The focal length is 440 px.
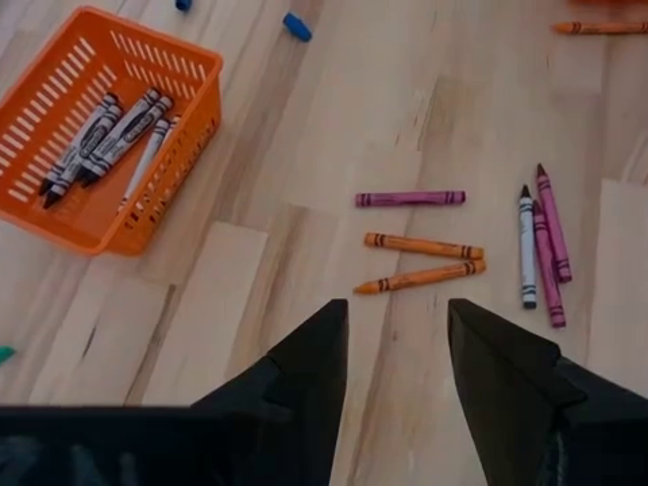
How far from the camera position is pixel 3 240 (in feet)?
1.065

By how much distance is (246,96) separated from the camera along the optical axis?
353 mm

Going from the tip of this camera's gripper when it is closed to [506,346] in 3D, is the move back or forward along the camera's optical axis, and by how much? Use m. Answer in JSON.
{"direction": "back", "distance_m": 0.033}

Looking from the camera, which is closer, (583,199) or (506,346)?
(506,346)

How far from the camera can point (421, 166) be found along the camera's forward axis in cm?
32.5

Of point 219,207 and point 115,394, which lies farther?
point 219,207

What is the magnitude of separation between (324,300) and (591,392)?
242 millimetres

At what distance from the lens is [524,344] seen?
2.95 inches

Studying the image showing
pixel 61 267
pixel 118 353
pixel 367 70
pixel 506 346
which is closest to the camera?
pixel 506 346

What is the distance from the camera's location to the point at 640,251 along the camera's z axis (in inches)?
11.56

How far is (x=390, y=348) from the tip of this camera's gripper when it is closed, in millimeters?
184

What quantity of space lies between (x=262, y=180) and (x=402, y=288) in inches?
5.09

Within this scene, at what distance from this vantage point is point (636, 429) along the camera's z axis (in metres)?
0.042

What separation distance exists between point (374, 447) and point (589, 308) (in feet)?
0.565

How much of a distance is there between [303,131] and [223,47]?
10.5 cm

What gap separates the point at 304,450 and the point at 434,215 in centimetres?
26.9

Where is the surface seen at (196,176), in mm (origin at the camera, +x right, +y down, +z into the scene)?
(-93, -49, 333)

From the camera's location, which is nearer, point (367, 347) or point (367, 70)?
point (367, 347)

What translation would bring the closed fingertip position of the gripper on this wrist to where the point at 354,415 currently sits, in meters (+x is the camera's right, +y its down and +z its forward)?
(-0.001, 0.088, 0.164)

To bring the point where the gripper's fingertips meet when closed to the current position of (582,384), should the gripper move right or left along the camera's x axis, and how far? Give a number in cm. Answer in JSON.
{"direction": "right", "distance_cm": 1.7}

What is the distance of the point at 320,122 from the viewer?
342 millimetres

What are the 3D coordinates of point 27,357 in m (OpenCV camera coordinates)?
(-0.189, 0.073, 0.297)

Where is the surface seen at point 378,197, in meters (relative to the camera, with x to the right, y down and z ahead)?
(0.040, -0.032, 0.313)

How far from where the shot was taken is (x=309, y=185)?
1.066 ft

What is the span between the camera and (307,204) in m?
0.320

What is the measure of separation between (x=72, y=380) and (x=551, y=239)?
0.332 metres

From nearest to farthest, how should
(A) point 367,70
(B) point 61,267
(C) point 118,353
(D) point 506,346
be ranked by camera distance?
(D) point 506,346 < (C) point 118,353 < (B) point 61,267 < (A) point 367,70
